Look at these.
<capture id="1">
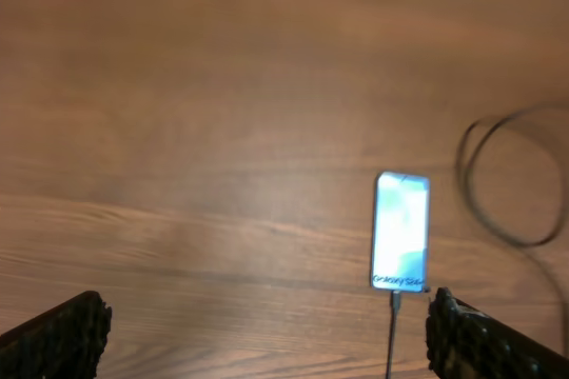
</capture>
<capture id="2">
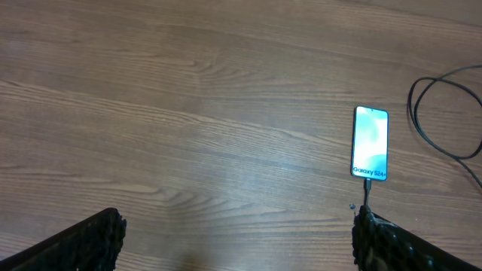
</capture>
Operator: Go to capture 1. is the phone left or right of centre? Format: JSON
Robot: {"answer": "right"}
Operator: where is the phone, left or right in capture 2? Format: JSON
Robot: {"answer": "right"}
